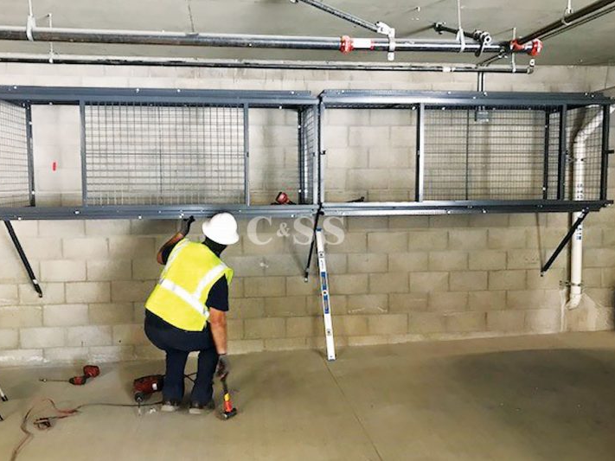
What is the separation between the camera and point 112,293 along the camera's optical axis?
159 inches

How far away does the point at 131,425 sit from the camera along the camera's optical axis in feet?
9.95

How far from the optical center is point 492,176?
14.6 feet

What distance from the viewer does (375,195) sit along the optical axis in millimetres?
4307

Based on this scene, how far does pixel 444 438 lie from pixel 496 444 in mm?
270

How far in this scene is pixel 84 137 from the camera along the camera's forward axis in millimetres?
3313

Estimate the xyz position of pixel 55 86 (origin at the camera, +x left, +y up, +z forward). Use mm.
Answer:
(1728, 986, 3485)

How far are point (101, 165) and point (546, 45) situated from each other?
3423mm

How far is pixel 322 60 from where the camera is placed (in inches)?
160

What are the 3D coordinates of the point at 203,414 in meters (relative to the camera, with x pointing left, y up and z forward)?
(0.64, -1.14, 3.15)

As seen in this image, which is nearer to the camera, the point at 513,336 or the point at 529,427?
the point at 529,427

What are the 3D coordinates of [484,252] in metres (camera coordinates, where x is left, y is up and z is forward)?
(-1.55, -0.19, 4.51)

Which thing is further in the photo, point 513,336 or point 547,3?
point 513,336

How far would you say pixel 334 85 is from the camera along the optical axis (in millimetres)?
4151

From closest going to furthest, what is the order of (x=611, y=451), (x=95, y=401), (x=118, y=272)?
(x=611, y=451), (x=95, y=401), (x=118, y=272)

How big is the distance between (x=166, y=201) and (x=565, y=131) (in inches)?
121

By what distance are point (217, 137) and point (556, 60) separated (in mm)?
2836

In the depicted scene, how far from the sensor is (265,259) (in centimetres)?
419

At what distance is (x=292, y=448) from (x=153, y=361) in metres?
1.73

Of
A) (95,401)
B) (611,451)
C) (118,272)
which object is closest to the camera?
(611,451)

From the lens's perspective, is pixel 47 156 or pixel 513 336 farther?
pixel 513 336

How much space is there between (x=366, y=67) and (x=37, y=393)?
3308mm

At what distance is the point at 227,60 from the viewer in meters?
3.97
